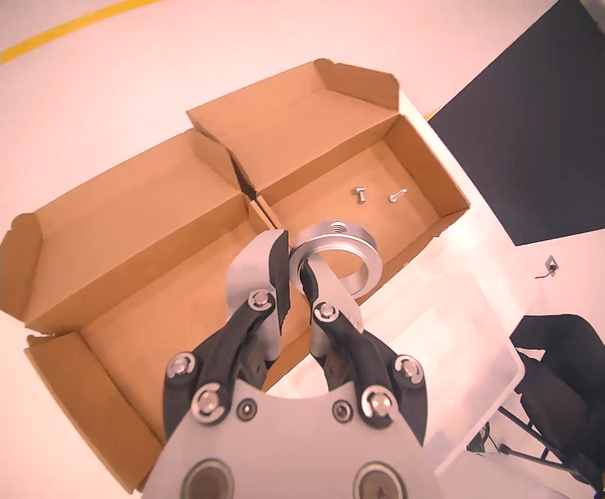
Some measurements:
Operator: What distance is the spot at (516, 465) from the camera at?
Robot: 362 mm
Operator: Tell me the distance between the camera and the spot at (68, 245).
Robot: 320 mm
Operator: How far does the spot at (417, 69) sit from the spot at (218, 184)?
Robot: 2016 mm
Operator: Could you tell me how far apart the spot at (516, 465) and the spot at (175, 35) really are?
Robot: 2106 mm
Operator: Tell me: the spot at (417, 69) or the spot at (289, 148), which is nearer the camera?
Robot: the spot at (289, 148)
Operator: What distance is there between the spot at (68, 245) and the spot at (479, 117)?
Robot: 1351 mm
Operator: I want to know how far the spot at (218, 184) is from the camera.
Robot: 327 mm
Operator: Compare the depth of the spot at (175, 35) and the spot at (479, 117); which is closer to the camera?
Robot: the spot at (479, 117)
